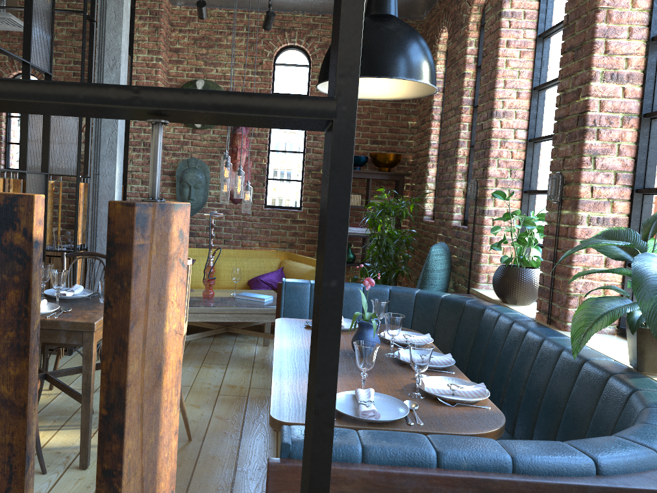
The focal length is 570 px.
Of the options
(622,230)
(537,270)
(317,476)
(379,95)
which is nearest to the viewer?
(317,476)

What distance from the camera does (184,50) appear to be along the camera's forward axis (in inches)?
234

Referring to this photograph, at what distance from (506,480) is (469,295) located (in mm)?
2645

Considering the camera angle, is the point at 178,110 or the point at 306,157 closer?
the point at 178,110

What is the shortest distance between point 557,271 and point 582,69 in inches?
37.8

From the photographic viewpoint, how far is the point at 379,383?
7.56 ft

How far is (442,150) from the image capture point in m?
5.07

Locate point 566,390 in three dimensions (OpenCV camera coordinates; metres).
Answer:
(0.93, 0.56, 2.36)

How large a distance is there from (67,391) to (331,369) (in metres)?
2.92

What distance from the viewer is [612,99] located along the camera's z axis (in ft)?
9.01

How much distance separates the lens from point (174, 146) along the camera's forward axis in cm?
603

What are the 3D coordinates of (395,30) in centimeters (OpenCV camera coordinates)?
(26, -87, 232)

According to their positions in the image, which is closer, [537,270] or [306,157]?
[537,270]

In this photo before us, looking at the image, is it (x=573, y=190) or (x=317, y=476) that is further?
(x=573, y=190)

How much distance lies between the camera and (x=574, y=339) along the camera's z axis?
2.11 metres

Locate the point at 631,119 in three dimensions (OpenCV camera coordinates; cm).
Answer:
(138, -58, 275)

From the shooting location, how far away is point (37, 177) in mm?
3581

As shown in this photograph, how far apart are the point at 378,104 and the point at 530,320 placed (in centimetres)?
371

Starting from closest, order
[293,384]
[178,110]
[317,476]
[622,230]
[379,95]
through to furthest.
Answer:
[178,110] → [317,476] → [293,384] → [622,230] → [379,95]

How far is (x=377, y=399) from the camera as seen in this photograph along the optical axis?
2095 mm

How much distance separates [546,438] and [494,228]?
1.58 metres

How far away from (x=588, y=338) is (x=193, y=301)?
3.02 metres

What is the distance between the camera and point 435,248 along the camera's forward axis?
4054 millimetres
